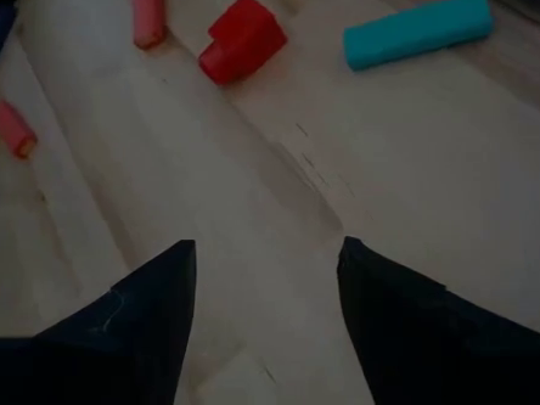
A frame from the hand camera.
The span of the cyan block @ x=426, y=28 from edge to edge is 3 cm.
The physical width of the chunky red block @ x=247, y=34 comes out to 6 cm.
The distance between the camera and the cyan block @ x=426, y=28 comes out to 22 cm.
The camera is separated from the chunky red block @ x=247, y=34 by 26 cm.
